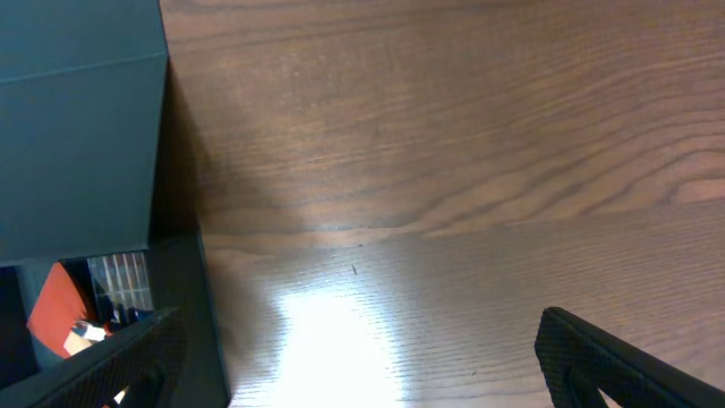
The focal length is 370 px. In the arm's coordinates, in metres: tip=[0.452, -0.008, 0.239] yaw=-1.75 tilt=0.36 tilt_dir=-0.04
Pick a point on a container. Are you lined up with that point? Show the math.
Container: pixel (78, 125)
Where the gripper would land: (374, 220)
Offset right in the picture ≈ -0.257 m
Offset up in the picture ≈ 0.085 m
Picture right, in the arm's axes = (cos(yaw), sin(yaw)) = (cos(-1.75), sin(-1.75)) = (-0.178, -0.984)
Picture up, in the arm's axes = (-sin(yaw), cos(yaw)) = (0.984, -0.178)
Move = offset right × picture right + offset up × picture up = -0.257 × (-0.178, -0.984) + 0.085 × (0.984, -0.178) = (0.129, 0.238) m
New position = tip + move = (0.452, -0.008) + (0.129, 0.238) = (0.581, 0.230) m
Length of the move = √(0.129² + 0.238²) = 0.271 m
Lined up (within 0.02 m)? 0.271 ≥ 0.02, so no
